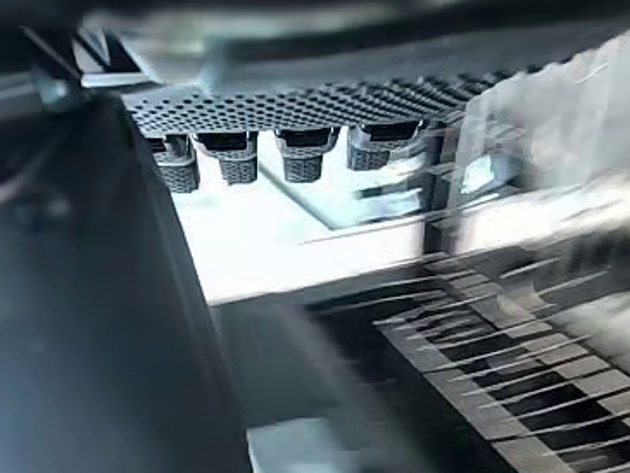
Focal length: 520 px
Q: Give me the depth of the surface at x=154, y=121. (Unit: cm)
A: Approximately 9.2 centimeters
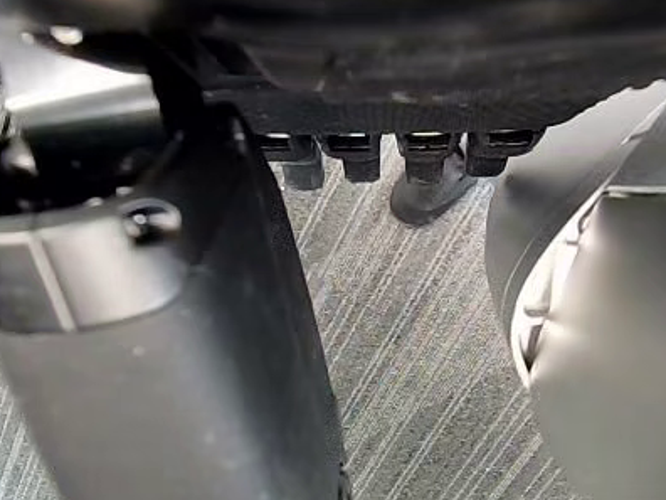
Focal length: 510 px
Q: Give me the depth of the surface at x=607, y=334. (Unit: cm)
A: Approximately 9.2 centimeters
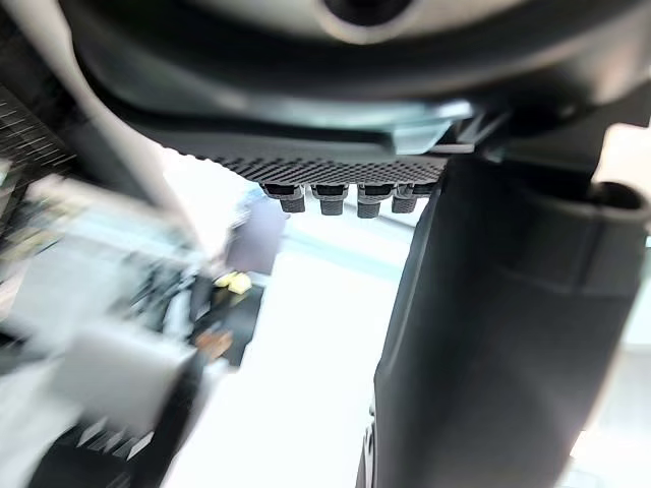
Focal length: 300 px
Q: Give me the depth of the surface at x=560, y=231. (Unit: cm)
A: Approximately 4.3 centimeters
